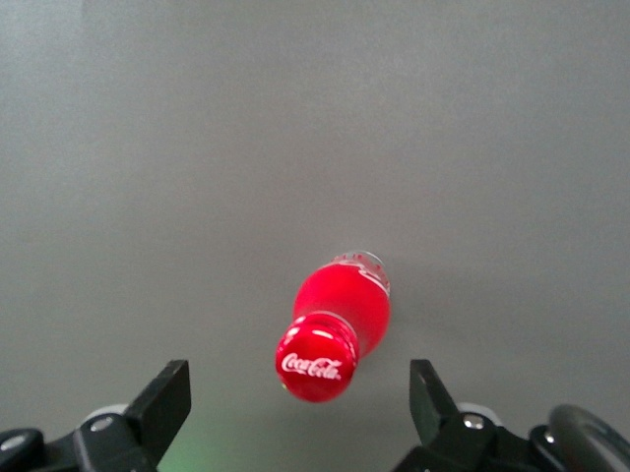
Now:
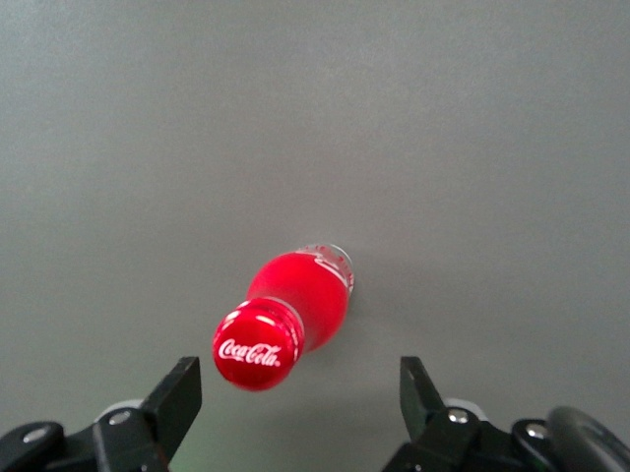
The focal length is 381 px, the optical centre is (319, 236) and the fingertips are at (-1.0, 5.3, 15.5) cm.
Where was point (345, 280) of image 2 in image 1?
[386, 290]
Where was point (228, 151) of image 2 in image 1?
[264, 161]
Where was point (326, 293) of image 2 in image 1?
[373, 305]
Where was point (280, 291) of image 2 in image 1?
[331, 305]
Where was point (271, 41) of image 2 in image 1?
[305, 53]
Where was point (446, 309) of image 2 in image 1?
[481, 316]
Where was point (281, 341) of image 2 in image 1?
[341, 355]
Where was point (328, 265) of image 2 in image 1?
[371, 277]
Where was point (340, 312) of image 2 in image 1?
[384, 322]
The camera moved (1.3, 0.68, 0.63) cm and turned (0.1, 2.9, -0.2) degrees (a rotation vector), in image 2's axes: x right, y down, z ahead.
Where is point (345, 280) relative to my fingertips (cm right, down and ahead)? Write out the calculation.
Same point in image 1: (386, 290)
Lens distortion: small
With the camera's turn undone = (386, 290) rotated by (-0.1, -2.9, 0.2) degrees = (366, 290)
Parallax in x = 366 - 345 = 21 px
Pixels from centre = 366 - 319 = 47 px
Depth = (focal length * move right - pixels from centre * move ahead) / parallax = (381 * 1.3 - 47 * 0.63) / 21 = (495.3 - 29.61) / 21 = 465.69 / 21 = 22.2 cm
Right of the camera = (x - centre x) * depth / focal length = (345 - 319) * 22.2 / 381 = 1.5 cm
Down from the camera = (y - centre y) * depth / focal length = (280 - 236) * 22.2 / 381 = 2.6 cm
Offset = (right, down, depth) - fingertips = (1.5, 2.6, 22.2) - (-1.0, 5.3, 15.5) = (2.5, -2.7, 6.7) cm
Between the fingers? no
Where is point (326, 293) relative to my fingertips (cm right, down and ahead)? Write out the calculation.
Same point in image 1: (373, 305)
Lens distortion: small
With the camera's turn undone = (373, 305) rotated by (-0.1, -2.9, 0.2) degrees = (353, 305)
Parallax in x = 353 - 326 = 27 px
Pixels from centre = 353 - 319 = 34 px
Depth = (focal length * move right - pixels from centre * move ahead) / parallax = (381 * 1.3 - 34 * 0.63) / 27 = (495.3 - 21.42) / 27 = 473.88 / 27 = 17.6 cm
Right of the camera = (x - centre x) * depth / focal length = (326 - 319) * 17.6 / 381 = 0.3 cm
Down from the camera = (y - centre y) * depth / focal length = (293 - 236) * 17.6 / 381 = 2.6 cm
Offset = (right, down, depth) - fingertips = (0.3, 2.6, 17.6) - (-1.0, 5.3, 15.5) = (1.3, -2.7, 2.1) cm
Between the fingers? no
